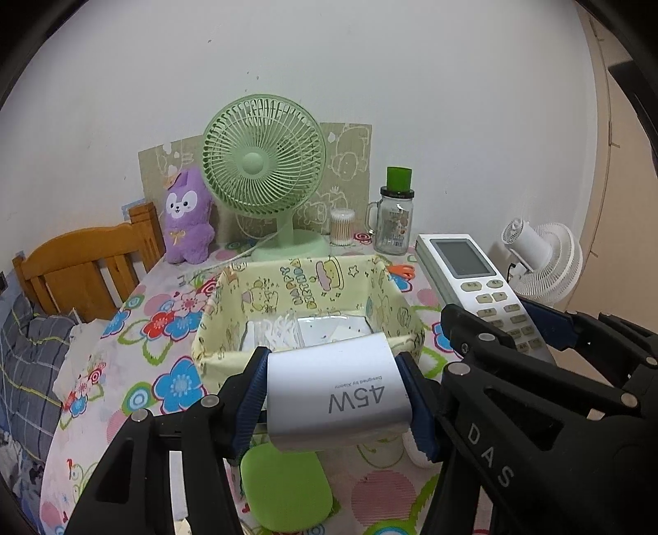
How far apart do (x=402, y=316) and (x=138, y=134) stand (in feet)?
2.37

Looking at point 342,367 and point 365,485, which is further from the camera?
point 365,485

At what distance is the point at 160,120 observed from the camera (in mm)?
412

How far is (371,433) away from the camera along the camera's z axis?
8.6 centimetres

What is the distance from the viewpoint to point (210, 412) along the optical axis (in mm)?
68

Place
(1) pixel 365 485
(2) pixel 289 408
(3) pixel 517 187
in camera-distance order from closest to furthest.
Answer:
(2) pixel 289 408 < (1) pixel 365 485 < (3) pixel 517 187

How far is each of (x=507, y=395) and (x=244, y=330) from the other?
312 mm

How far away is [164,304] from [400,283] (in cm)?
43.4

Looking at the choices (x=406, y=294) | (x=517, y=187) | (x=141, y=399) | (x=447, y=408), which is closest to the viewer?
(x=447, y=408)

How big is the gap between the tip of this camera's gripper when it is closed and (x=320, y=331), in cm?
20.2

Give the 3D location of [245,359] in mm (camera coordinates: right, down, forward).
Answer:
(-65, 54, 178)

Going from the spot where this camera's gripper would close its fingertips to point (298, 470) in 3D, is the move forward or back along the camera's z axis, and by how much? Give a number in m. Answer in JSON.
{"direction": "forward", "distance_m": 0.050}

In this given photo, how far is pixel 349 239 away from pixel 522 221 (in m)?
0.50

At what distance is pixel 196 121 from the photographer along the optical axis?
440 mm

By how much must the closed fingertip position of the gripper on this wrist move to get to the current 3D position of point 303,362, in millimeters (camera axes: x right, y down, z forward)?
(-12, -2, -24)

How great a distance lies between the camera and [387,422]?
0.277ft

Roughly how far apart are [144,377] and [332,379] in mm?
309

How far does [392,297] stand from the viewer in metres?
0.26

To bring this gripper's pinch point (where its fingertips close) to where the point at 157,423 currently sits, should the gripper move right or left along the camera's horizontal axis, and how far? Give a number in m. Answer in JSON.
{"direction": "left", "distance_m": 0.060}

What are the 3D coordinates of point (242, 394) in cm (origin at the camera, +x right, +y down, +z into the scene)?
(-3.2, 3.7, 8.0)

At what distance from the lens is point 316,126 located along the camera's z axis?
32.6 cm

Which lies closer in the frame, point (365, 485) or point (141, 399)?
point (365, 485)

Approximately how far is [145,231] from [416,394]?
0.70 metres

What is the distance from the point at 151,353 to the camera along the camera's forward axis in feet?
0.96

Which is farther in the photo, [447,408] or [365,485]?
[365,485]

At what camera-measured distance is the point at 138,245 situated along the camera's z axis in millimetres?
534

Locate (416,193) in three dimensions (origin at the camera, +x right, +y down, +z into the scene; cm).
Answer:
(22.7, -25.3, 61.9)
